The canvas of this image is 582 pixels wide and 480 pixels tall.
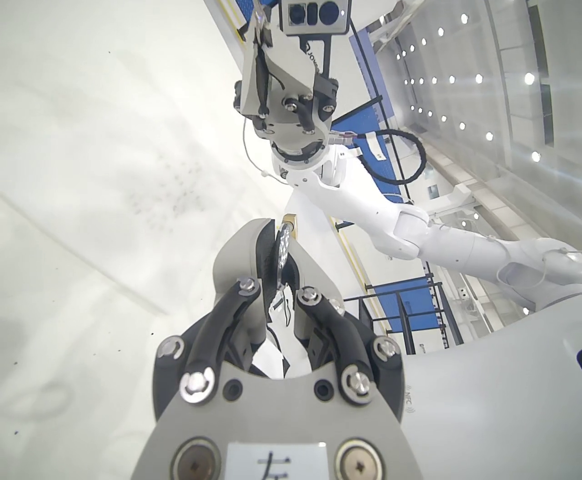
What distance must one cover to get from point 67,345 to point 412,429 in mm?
429

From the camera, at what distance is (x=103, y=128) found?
0.743ft

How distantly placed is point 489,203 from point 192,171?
6484 millimetres

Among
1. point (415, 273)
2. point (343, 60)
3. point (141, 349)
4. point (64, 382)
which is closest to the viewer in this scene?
point (64, 382)

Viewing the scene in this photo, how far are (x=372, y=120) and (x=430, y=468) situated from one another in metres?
3.072

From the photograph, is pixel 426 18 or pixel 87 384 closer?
pixel 87 384

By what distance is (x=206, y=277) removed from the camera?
1.007 feet

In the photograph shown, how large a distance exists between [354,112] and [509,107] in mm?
3978

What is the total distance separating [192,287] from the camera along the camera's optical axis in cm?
28.2

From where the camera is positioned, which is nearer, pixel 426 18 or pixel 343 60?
pixel 343 60

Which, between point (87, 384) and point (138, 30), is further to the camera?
point (138, 30)

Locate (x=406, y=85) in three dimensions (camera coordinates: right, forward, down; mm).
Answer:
(3621, 6095, -4554)

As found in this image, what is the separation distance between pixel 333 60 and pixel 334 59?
0.017 m

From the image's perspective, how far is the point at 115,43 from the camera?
258mm

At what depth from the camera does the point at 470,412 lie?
10.60 inches

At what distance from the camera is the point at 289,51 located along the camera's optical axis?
0.129 m

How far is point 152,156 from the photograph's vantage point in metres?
0.273

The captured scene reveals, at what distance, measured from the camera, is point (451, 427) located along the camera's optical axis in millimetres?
272

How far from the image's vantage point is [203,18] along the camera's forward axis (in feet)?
1.529

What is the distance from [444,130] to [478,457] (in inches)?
325.23

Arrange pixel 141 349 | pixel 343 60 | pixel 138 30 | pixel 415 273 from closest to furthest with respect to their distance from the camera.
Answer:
1. pixel 141 349
2. pixel 138 30
3. pixel 343 60
4. pixel 415 273

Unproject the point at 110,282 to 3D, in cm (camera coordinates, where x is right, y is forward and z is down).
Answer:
(-16.5, 20.2, 4.1)

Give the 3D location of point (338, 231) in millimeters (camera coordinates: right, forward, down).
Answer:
(990, 3862, -158)
